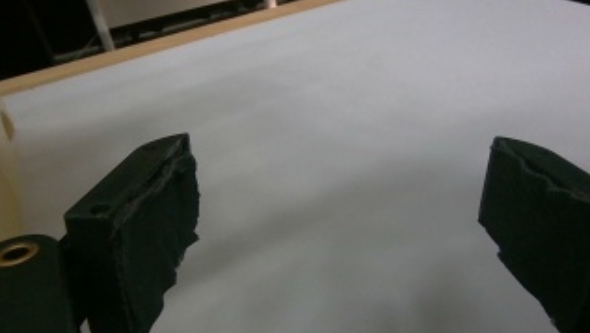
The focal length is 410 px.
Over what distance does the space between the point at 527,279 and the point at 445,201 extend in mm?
173

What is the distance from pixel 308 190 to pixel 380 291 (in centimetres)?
8.5

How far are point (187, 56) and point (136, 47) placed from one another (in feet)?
0.262

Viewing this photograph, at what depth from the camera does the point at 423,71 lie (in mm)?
384

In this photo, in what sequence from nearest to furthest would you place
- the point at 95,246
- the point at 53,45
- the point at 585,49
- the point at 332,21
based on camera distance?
1. the point at 95,246
2. the point at 585,49
3. the point at 332,21
4. the point at 53,45

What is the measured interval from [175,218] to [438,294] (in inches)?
6.33

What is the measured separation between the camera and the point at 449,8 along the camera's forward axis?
20.02 inches

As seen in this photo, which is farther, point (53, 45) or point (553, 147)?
point (53, 45)

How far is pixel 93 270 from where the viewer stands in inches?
2.69

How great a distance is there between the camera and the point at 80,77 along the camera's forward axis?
42.9 centimetres

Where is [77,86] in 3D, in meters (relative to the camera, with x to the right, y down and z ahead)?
(-0.224, -0.083, 0.414)

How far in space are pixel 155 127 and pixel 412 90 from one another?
0.227 meters

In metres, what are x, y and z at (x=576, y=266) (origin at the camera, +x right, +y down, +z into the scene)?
(0.051, 0.018, 0.072)

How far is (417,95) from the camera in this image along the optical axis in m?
0.351

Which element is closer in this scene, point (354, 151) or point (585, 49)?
point (354, 151)

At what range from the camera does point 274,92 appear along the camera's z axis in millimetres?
373

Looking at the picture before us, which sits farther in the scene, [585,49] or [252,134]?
[585,49]

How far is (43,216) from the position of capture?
269 mm

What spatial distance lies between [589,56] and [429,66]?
0.157 metres

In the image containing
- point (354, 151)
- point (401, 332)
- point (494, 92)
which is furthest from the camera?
point (494, 92)

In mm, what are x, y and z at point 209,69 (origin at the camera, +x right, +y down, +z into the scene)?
(-89, -101, 420)

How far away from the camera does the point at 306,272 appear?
221mm

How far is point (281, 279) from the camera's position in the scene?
0.219 meters
